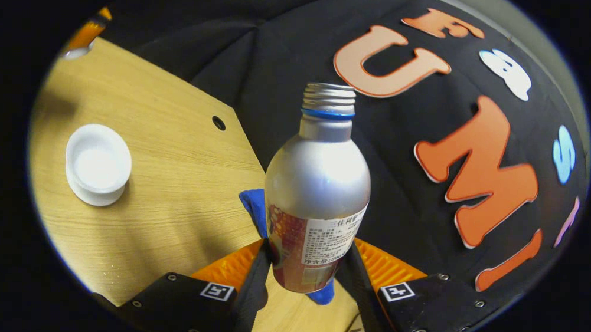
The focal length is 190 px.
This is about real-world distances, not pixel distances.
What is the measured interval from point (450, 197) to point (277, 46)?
2.083ft

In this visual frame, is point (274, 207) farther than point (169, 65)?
No

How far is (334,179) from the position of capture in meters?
0.08

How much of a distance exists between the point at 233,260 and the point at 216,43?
2.059ft

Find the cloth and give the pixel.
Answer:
(253, 204)

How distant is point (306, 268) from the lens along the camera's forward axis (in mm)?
105

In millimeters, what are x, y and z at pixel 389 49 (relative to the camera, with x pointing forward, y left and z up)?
(364, -245, 352)

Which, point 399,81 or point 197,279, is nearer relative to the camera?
point 197,279

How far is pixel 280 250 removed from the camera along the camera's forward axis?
107 millimetres

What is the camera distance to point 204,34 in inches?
16.38

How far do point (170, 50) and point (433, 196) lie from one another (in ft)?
3.10

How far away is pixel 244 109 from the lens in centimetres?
50.3

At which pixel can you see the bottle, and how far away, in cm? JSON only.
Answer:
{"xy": [317, 190], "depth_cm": 8.1}

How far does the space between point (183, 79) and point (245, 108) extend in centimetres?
28.7

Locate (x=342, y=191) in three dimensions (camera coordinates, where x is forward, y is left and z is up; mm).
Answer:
(81, -21, -13)

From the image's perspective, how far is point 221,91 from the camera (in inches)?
20.52

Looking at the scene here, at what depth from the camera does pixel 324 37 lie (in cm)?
42.1

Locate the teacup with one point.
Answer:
(98, 163)

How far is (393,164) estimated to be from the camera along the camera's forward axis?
37.3cm

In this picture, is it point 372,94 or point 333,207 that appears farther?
point 372,94
